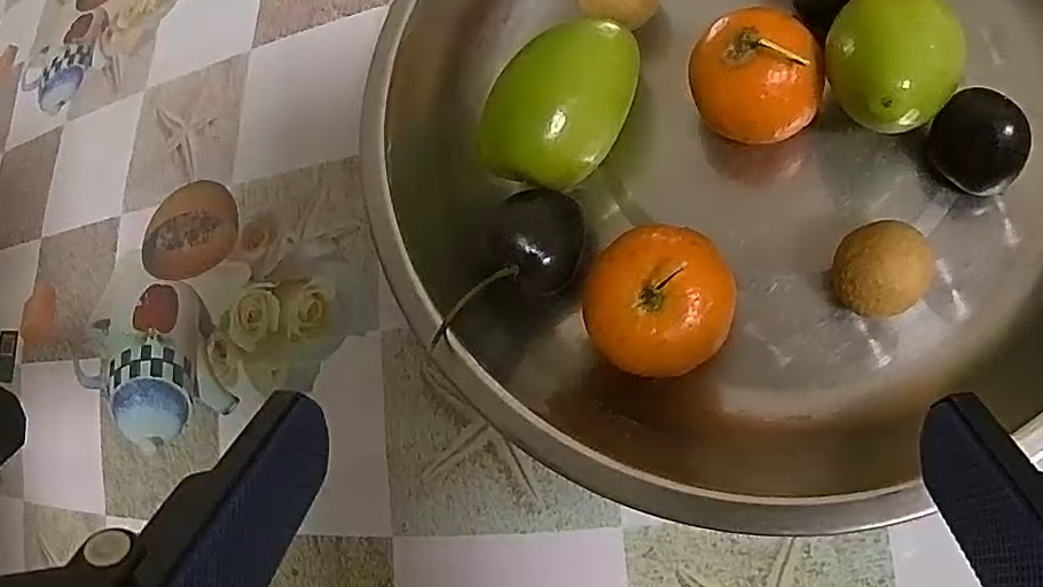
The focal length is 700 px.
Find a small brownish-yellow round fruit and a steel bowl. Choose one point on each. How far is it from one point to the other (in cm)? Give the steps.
Small brownish-yellow round fruit: pixel (880, 265), depth ~ 16.1 cm
Steel bowl: pixel (791, 436), depth ~ 16.6 cm
Offset across the image ~ 4.8 cm
Depth offset = 16.6 - 16.1 = 0.5 cm
Total distance = sqrt(offset across the image**2 + depth offset**2) = sqrt(4.8**2 + 0.5**2) = 4.8 cm
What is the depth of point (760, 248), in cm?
19.0
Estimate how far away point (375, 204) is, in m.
0.180
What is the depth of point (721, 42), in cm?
18.0
